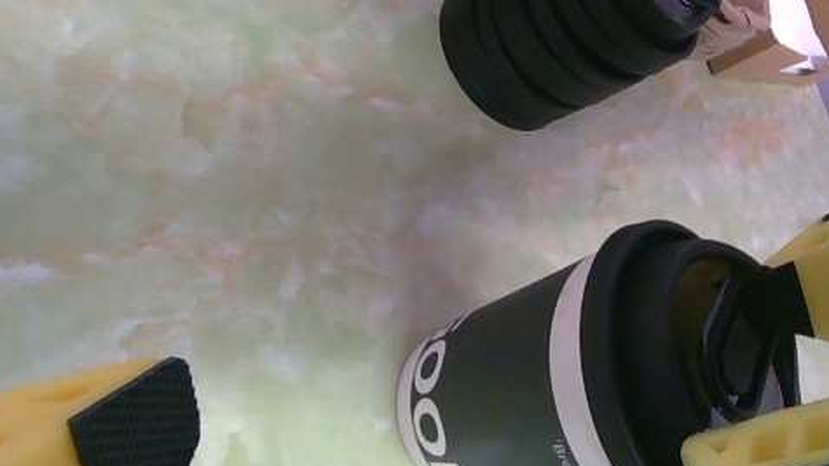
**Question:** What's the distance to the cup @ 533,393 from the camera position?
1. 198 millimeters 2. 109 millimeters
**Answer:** 1.

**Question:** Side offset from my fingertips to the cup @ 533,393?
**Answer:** 3 millimeters right

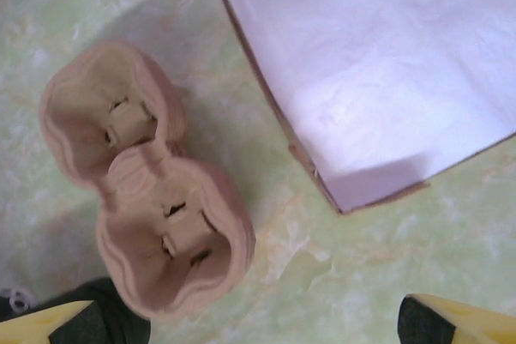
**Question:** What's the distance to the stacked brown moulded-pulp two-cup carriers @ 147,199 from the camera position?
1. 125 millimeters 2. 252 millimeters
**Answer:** 2.

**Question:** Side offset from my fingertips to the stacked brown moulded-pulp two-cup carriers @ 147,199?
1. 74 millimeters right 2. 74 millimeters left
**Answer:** 2.

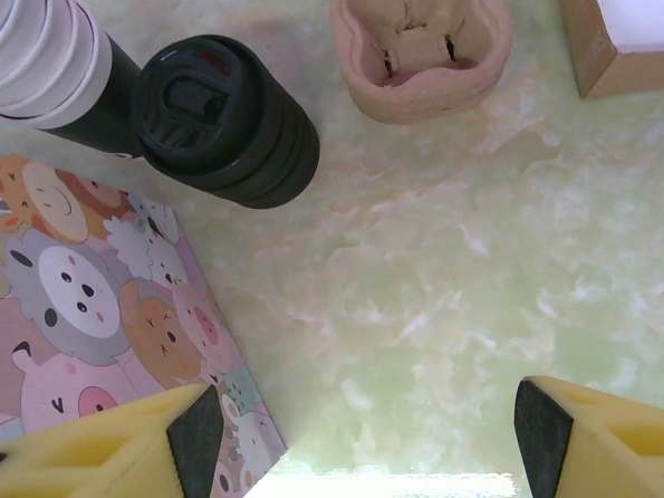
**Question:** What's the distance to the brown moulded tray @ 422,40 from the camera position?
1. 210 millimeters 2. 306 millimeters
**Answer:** 2.

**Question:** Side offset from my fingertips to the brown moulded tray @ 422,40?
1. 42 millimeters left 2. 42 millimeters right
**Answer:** 2.

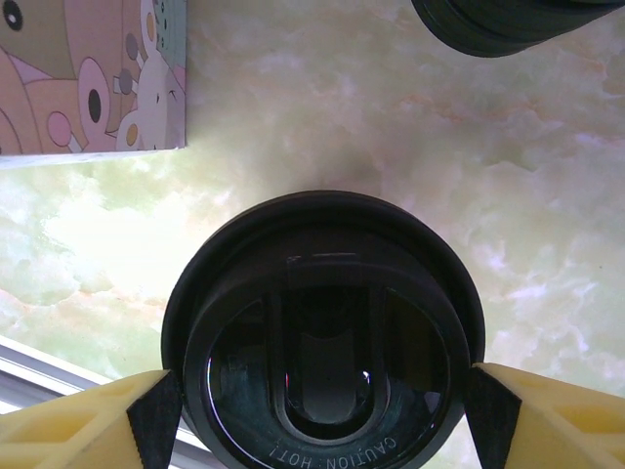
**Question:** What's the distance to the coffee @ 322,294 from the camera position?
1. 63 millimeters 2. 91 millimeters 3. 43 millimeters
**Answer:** 2.

